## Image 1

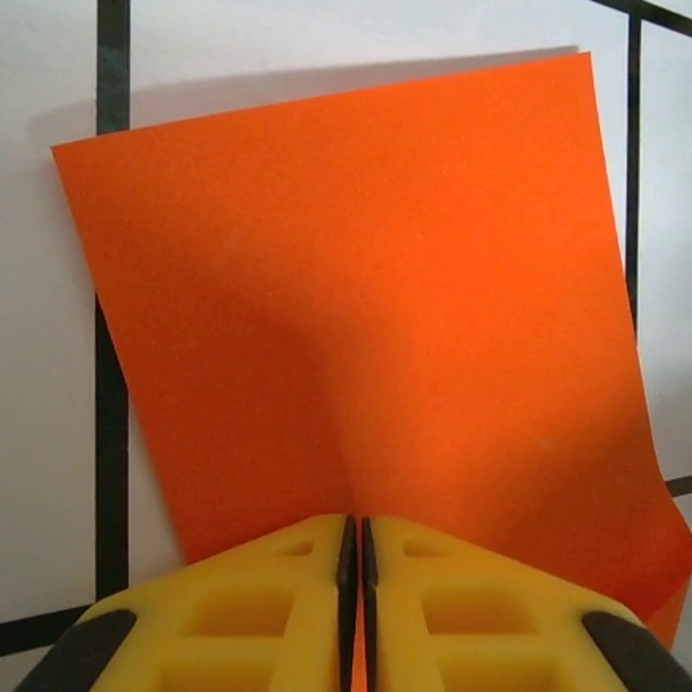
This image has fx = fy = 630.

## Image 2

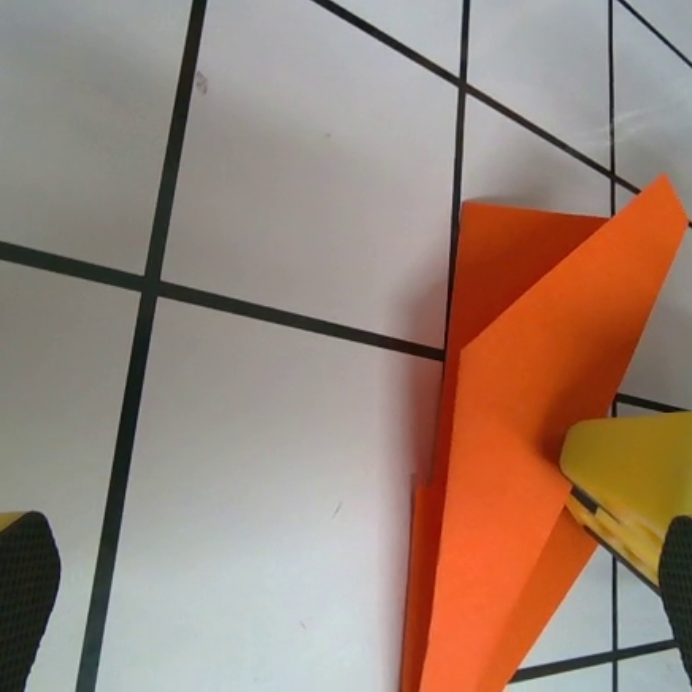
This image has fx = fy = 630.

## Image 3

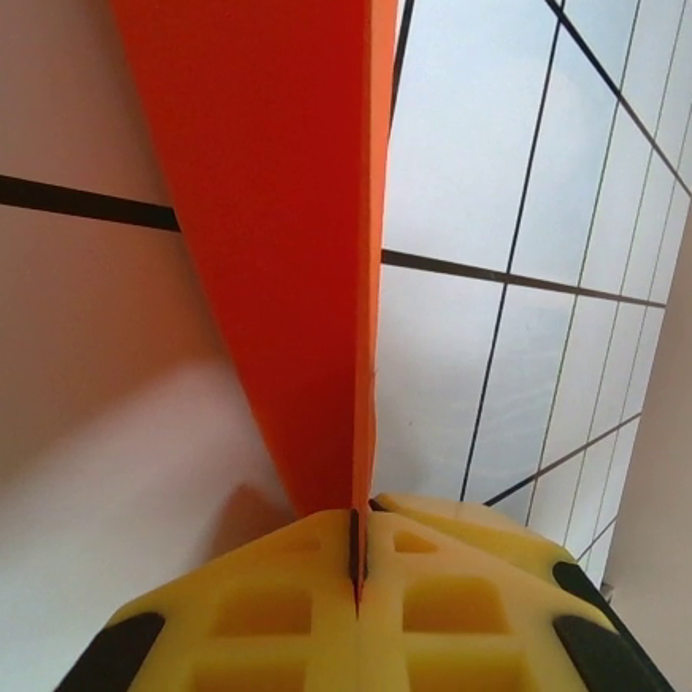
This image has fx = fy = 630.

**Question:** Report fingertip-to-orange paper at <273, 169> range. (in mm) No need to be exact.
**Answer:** 61 mm.

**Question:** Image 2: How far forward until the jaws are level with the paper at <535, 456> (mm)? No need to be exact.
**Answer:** 75 mm.

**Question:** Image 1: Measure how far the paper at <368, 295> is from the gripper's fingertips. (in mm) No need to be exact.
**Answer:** 37 mm.

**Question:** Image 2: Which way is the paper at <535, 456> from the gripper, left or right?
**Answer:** Right.

